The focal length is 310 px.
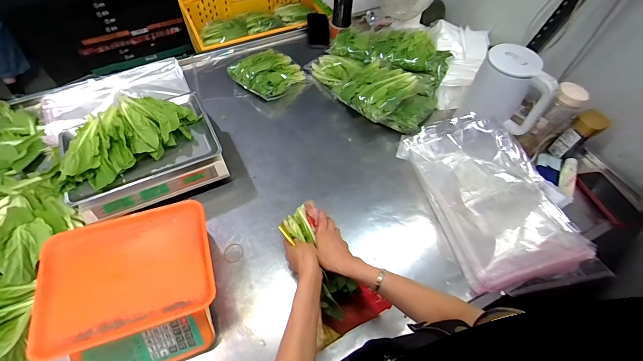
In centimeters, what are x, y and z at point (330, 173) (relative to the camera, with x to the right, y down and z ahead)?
(2.6, -2.0, 86.1)

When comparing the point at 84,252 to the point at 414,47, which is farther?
the point at 414,47

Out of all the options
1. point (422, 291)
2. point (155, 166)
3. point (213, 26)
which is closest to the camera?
point (422, 291)

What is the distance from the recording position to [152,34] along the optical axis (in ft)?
5.537

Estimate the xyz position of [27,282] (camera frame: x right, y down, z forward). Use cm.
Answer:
(-59.3, 20.5, 63.0)

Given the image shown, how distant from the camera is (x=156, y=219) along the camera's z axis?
65.6 cm

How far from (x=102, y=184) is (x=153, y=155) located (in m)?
0.120

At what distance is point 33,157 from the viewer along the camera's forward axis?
2.794 ft

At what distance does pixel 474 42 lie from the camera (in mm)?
1057

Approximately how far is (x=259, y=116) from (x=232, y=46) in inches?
14.97

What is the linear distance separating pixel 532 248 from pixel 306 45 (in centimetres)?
98.5

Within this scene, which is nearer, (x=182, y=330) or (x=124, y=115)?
(x=182, y=330)

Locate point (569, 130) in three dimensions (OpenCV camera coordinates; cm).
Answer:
(65.0, -13.2, 81.9)

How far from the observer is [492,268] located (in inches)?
26.86

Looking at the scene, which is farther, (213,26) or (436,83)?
(213,26)

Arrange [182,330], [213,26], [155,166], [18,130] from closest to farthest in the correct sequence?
[182,330] → [155,166] → [18,130] → [213,26]

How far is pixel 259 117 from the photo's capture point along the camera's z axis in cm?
98.4

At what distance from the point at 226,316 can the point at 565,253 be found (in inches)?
29.23

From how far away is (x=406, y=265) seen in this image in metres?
0.715

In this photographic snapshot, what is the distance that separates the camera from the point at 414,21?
47.34 inches

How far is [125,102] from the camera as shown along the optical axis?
786mm

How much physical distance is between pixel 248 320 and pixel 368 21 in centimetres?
118.7

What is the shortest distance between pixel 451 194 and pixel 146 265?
69.9cm
